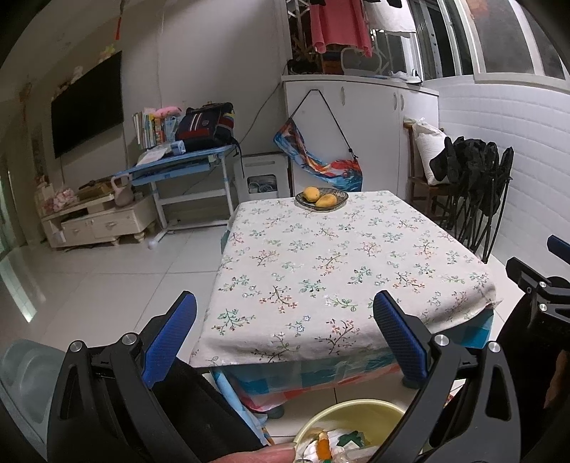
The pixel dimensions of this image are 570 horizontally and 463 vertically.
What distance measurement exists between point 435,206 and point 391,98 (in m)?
0.869

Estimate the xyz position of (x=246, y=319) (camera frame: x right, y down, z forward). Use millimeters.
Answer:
(-47, 114, 267)

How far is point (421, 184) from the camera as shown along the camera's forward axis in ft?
4.106

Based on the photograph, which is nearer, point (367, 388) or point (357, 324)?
point (357, 324)

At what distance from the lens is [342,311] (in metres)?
0.265

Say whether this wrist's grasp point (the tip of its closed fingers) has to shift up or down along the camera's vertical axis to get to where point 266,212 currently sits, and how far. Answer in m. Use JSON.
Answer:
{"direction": "up", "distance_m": 0.087}

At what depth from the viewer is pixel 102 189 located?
128.1 centimetres

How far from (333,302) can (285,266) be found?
0.385ft

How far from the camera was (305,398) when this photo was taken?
488mm

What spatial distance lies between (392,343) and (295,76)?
4.785 ft

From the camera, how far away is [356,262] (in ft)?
1.200

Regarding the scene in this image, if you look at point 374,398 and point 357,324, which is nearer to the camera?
point 357,324

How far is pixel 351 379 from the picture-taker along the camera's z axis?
33.7 centimetres

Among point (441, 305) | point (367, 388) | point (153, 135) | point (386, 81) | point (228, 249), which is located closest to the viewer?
point (441, 305)

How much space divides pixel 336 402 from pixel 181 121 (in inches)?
59.04

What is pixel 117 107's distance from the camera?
4.011ft

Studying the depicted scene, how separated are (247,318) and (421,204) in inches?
62.38

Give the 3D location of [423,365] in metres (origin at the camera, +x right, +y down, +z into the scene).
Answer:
(0.049, 0.047, 0.054)

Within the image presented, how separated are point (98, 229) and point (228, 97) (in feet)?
4.938

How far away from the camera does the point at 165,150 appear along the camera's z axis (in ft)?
3.844

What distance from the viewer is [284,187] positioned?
145.9cm

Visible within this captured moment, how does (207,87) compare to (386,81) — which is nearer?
(386,81)

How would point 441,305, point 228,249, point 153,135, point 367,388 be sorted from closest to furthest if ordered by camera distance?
point 441,305, point 228,249, point 367,388, point 153,135

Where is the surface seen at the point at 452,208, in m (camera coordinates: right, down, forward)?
(1.090, -0.148, 1.095)

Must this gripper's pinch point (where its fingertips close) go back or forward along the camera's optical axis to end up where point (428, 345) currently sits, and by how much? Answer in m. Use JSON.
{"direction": "back", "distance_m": 0.070}

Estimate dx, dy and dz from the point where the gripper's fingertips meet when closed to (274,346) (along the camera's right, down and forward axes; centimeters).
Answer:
(-1.0, 10.5, 10.9)

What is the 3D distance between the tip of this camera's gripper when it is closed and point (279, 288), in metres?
0.199
